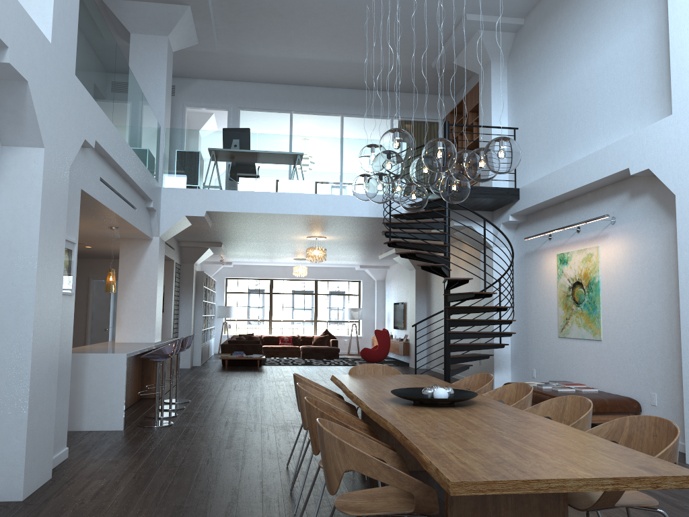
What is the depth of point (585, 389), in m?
7.33
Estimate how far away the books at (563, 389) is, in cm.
732.9
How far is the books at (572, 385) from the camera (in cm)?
767.0
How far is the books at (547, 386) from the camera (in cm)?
758.3
